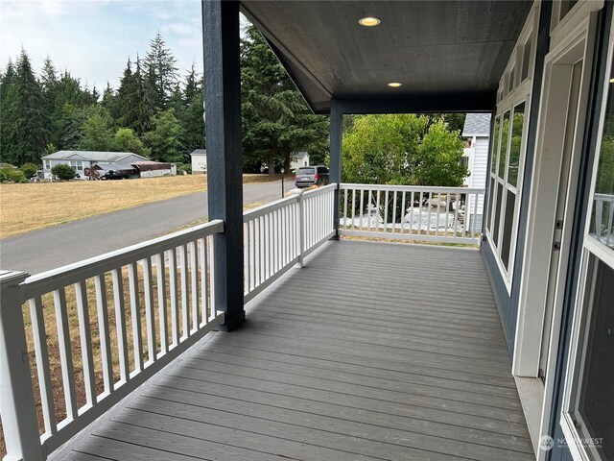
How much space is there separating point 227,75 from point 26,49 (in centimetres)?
123

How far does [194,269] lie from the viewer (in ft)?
9.40

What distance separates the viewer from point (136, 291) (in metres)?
2.27

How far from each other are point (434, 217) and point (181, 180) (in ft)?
20.8

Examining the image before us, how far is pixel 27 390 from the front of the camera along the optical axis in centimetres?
161

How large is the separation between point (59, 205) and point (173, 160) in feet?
4.26

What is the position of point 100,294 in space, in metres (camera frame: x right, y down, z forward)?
(-1.02, 0.32, 2.02)

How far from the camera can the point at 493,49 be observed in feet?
12.9

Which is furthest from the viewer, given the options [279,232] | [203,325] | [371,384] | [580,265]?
[279,232]

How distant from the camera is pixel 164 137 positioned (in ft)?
12.0

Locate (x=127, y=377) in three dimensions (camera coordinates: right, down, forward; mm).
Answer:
(-975, 798, 2213)

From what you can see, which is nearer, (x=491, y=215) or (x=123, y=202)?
(x=123, y=202)

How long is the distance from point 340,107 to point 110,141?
416cm

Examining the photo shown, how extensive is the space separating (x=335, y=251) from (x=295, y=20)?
329 centimetres

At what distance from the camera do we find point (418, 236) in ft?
21.5

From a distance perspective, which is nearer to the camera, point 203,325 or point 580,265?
point 580,265

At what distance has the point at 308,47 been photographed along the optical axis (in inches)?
164

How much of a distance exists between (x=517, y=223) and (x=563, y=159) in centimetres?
69

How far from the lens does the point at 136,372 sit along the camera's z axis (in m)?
2.31

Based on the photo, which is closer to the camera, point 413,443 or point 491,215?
point 413,443

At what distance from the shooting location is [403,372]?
8.71 feet

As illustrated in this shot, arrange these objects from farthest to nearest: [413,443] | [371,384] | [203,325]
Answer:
[203,325] → [371,384] → [413,443]

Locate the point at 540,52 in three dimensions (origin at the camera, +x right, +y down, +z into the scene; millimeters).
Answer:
(1423, -1084, 2488)
